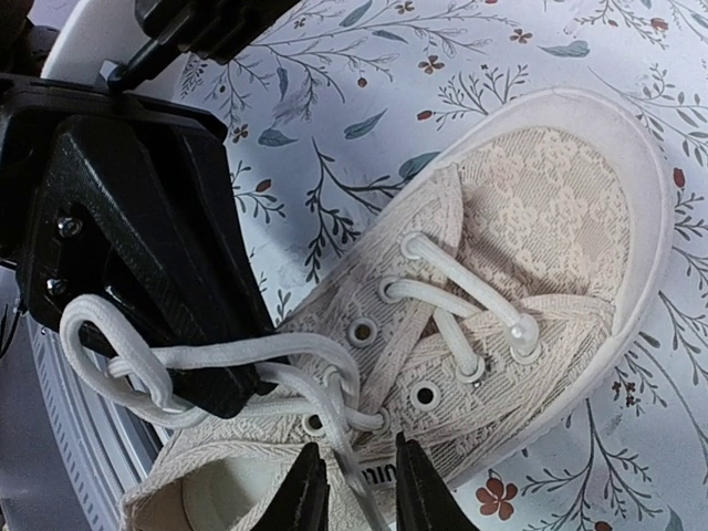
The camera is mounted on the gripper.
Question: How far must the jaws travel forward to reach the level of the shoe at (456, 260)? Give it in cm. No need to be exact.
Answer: Approximately 3 cm.

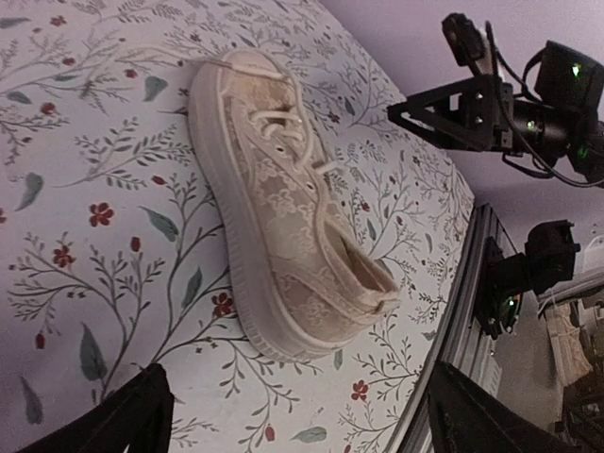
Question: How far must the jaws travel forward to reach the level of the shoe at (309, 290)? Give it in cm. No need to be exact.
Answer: Approximately 7 cm.

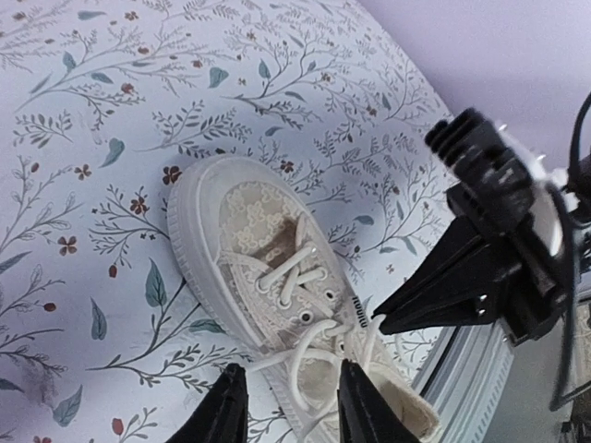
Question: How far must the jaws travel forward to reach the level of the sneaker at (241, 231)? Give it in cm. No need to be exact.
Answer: Approximately 11 cm.

